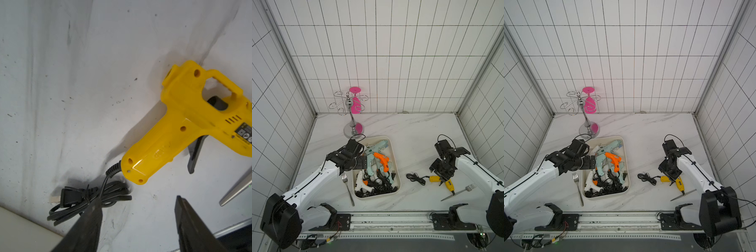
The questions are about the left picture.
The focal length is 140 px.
1. How much more must the gripper move forward for its fingers to be level with the yellow hot melt glue gun seen at (201, 121)? Give it in cm. A rough figure will do.
About 3 cm along the axis.
2. Report the yellow hot melt glue gun seen at (201, 121)'s offset above or below the gripper's aim line in the tool frame. Give it in cm. A rough figure will do.
Around 5 cm up, I think.
3. Where's the yellow hot melt glue gun seen at (201, 121) relative to the claw, left or right?
Pretty sure it's right.
